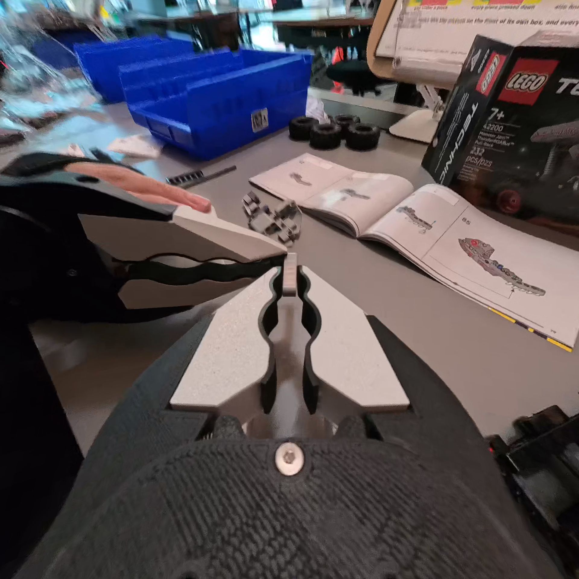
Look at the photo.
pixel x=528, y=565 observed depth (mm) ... 40
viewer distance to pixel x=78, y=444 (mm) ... 158
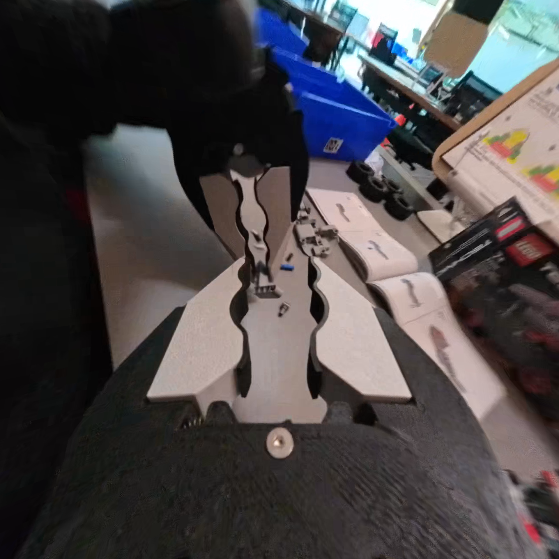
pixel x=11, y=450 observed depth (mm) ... 108
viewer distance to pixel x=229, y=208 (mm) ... 178
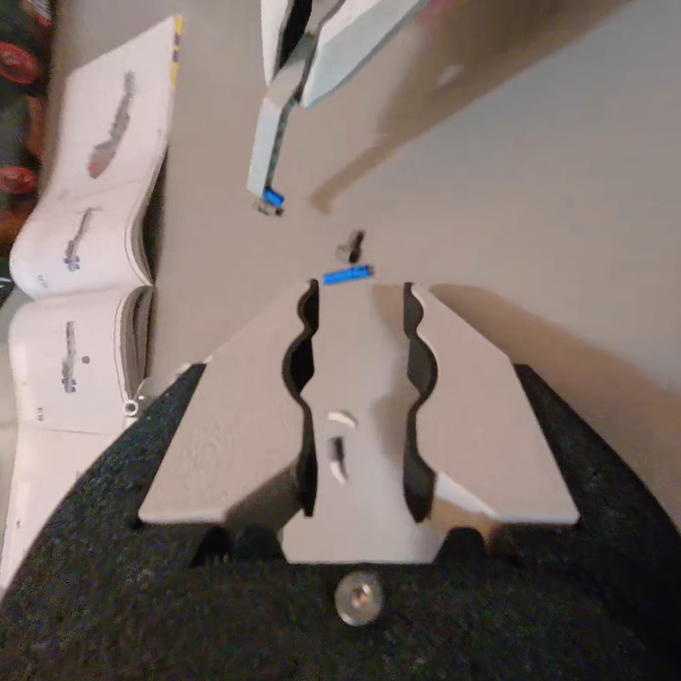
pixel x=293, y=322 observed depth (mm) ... 111
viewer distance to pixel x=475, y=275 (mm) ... 156
